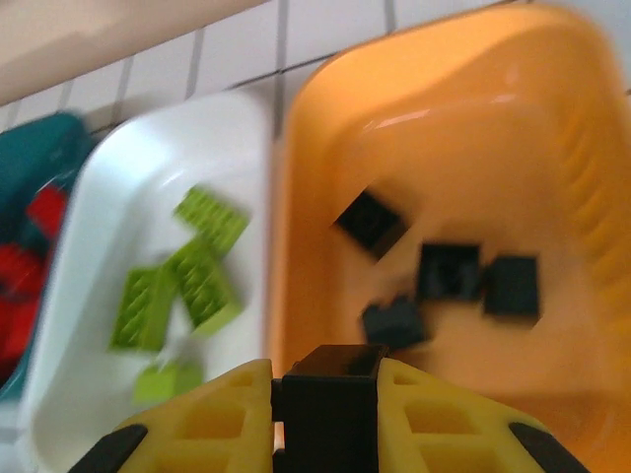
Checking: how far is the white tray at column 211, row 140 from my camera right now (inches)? About 12.0in
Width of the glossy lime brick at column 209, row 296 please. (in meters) About 0.033m
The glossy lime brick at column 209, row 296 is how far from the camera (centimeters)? About 26.1cm
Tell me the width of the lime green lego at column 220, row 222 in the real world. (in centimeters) About 3.1cm
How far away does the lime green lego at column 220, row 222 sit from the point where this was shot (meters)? About 0.293m
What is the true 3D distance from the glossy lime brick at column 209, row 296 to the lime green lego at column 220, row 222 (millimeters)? About 60mm
